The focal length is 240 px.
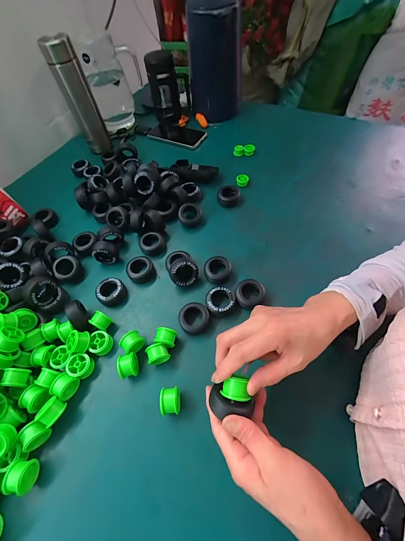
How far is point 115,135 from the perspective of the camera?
700 mm

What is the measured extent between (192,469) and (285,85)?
5.261 feet

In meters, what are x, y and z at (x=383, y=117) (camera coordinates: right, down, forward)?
(0.900, -0.758, 1.199)

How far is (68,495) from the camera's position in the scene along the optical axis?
0.988ft

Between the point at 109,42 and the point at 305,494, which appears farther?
the point at 109,42

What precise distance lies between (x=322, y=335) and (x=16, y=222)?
0.62 meters

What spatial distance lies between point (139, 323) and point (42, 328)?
14.9 centimetres

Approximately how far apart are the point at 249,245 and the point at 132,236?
0.24m

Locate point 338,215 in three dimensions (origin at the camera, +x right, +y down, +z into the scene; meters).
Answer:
(0.279, -0.112, 0.494)

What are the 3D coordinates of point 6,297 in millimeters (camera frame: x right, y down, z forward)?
(-324, 46, 400)

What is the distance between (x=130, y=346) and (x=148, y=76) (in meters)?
0.67

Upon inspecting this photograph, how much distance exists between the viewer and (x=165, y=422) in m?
0.33

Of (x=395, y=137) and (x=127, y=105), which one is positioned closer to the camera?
(x=395, y=137)

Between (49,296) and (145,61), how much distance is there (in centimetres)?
60.1

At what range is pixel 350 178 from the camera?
0.54 metres

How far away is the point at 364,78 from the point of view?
1199 mm

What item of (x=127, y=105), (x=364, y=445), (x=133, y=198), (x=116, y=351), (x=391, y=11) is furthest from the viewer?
(x=391, y=11)

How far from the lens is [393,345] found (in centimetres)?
22.3

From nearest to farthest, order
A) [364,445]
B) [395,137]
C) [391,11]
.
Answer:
[364,445] < [395,137] < [391,11]

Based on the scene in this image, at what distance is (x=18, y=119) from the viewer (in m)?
0.65

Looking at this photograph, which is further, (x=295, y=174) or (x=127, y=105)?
(x=127, y=105)

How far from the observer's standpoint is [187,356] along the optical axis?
37.3cm

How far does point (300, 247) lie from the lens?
18.61 inches
